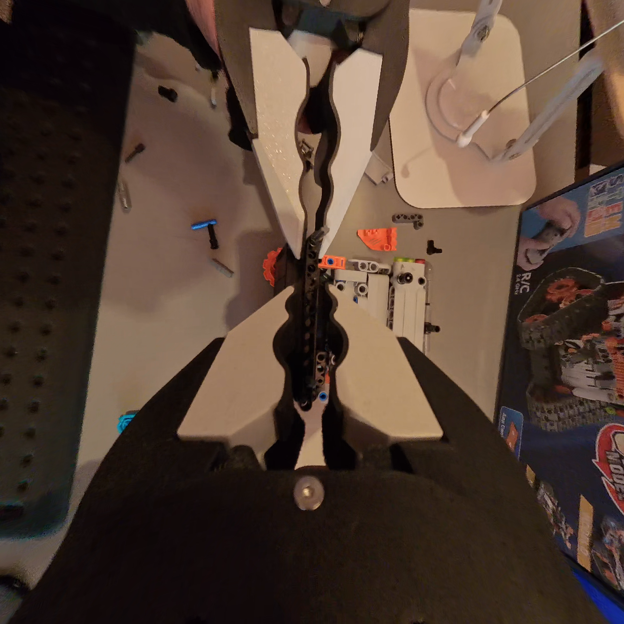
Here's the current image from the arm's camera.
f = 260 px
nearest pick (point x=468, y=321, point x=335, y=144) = Point x=335, y=144.
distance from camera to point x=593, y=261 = 22 cm.
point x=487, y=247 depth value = 30 cm.
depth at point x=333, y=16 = 12 cm.
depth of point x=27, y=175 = 23 cm.
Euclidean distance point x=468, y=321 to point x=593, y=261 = 11 cm.
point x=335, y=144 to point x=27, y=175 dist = 27 cm.
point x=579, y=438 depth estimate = 21 cm.
